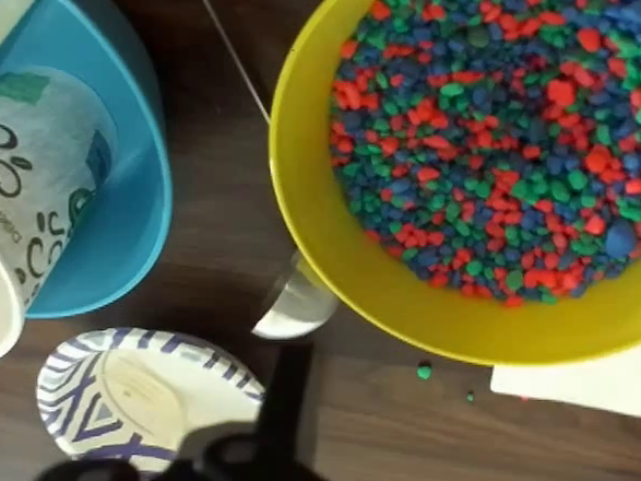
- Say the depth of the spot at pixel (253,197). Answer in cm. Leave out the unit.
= 39
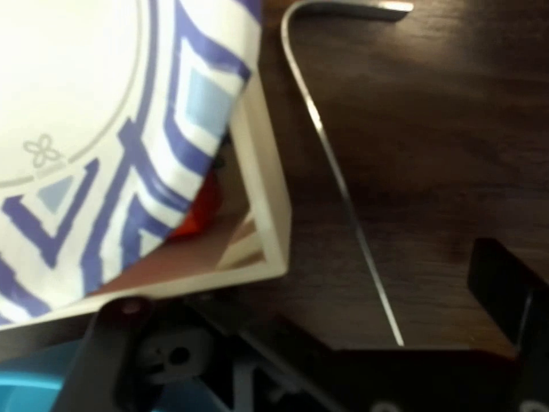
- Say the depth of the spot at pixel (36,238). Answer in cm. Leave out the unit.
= 11
